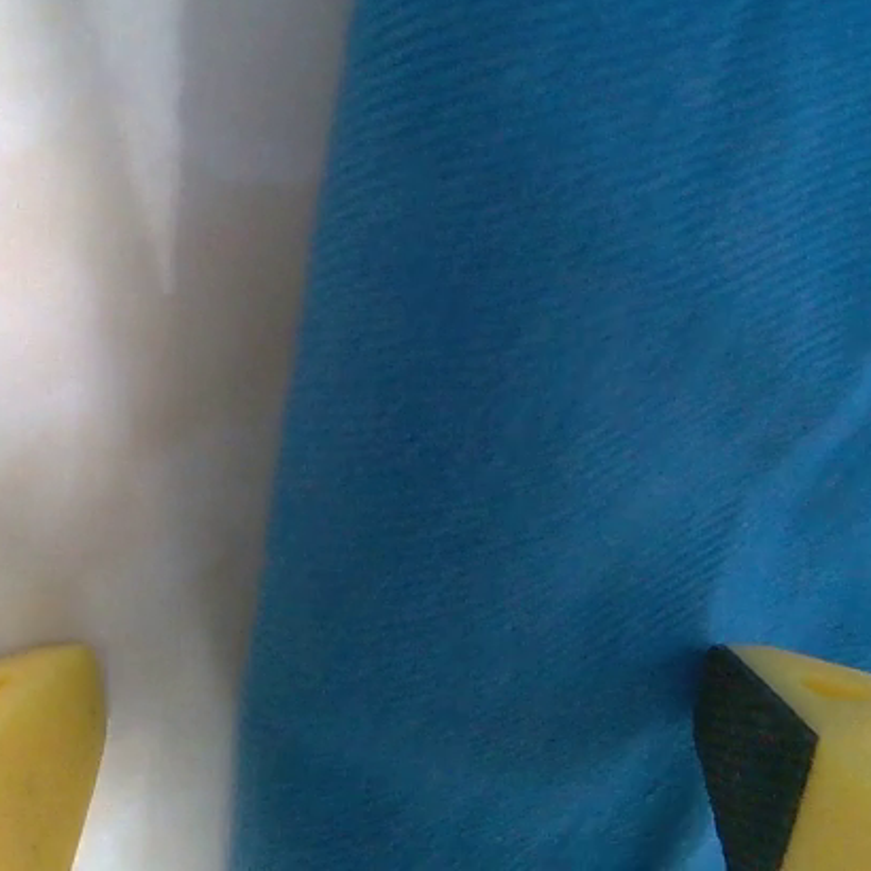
1. Horizontal and vertical move so the jaws point at the blue fabric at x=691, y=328? No need to be exact.
Right: 33 mm; up: 35 mm.
2. Along the approach axis only, how far from the fingertips to the blue fabric? No need to be exact.
20 mm.
